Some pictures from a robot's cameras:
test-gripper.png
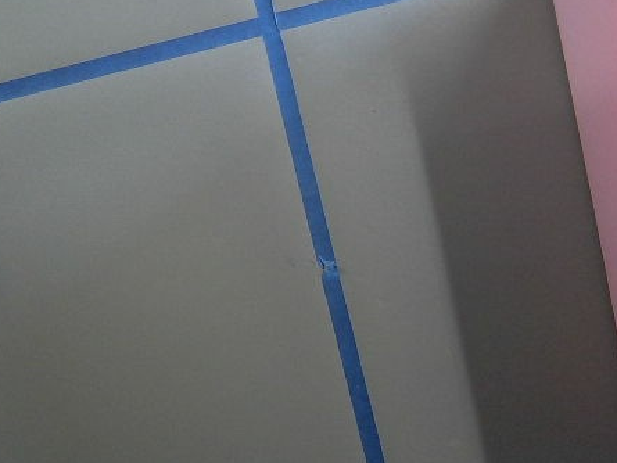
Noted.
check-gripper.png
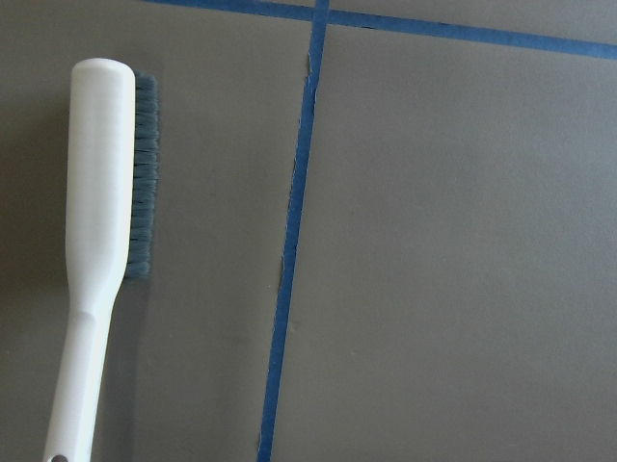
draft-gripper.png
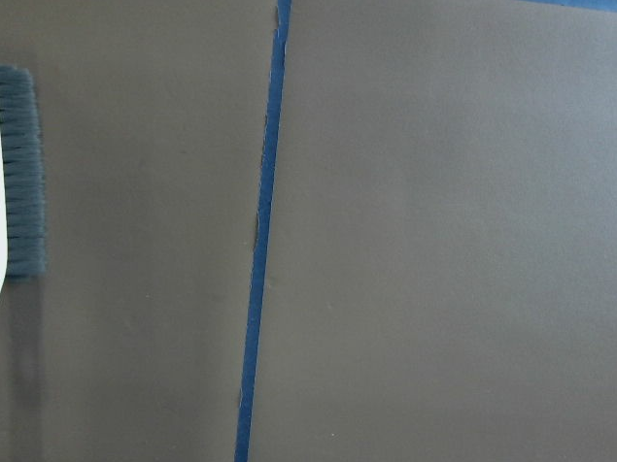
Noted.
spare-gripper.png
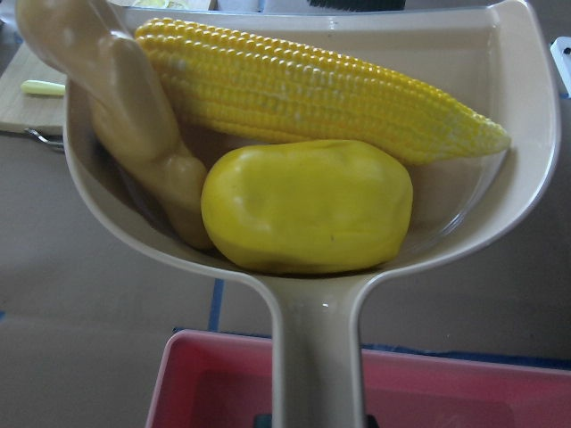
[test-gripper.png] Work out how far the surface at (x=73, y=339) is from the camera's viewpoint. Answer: That's 13.7 inches.
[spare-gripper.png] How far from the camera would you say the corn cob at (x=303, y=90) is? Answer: Maybe 6.8 inches.
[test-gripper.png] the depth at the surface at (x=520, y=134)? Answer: Approximately 13.8 inches.
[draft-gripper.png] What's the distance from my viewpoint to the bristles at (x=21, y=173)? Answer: I'd estimate 12.6 inches.
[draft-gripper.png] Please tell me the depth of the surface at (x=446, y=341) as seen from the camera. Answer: Around 13.5 inches.
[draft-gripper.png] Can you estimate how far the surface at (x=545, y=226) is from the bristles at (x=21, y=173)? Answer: My estimate is 15.2 inches.
